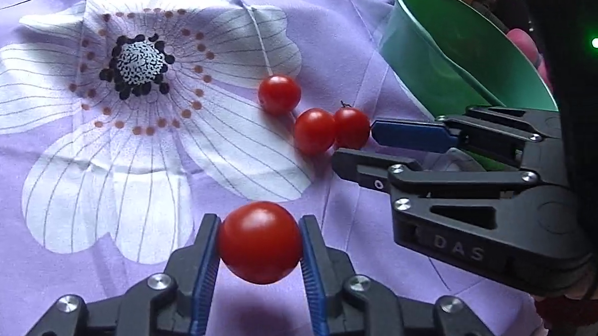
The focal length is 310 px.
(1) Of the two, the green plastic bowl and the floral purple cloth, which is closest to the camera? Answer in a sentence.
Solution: For the green plastic bowl versus the floral purple cloth, closer to the camera is the floral purple cloth.
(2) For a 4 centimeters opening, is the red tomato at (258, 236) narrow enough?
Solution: yep
